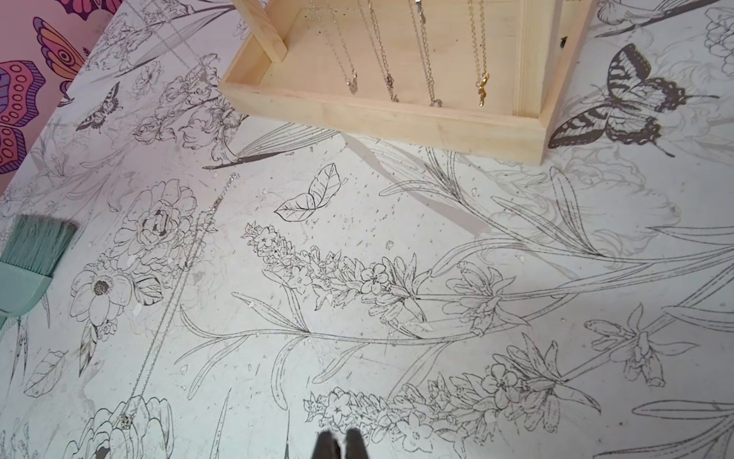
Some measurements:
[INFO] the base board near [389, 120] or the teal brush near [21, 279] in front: the base board
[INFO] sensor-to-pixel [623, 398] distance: 19.2 centimeters
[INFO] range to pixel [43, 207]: 44.7 centimeters
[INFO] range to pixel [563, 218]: 24.0 centimeters
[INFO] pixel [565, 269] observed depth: 22.7 centimeters
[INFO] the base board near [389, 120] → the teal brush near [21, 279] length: 45.6 centimeters
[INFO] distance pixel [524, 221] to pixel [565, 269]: 3.8 centimeters
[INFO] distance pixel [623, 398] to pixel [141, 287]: 38.1 centimeters
